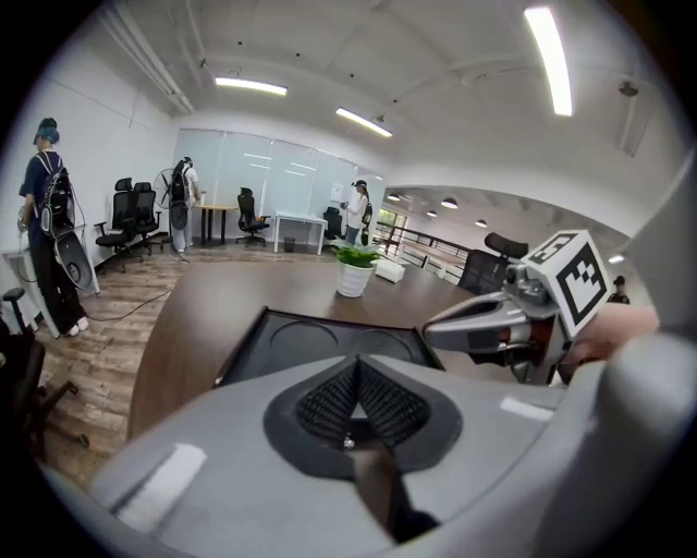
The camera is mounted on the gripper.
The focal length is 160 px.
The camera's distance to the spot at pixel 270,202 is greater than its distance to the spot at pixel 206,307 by 10 ft.
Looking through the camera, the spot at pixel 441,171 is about 10 ft away.
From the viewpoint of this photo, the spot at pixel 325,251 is 13 ft away.
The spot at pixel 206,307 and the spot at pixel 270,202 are 12 ft apart.
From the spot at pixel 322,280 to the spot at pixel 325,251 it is 12 ft.
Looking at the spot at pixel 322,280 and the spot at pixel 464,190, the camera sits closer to the spot at pixel 322,280.
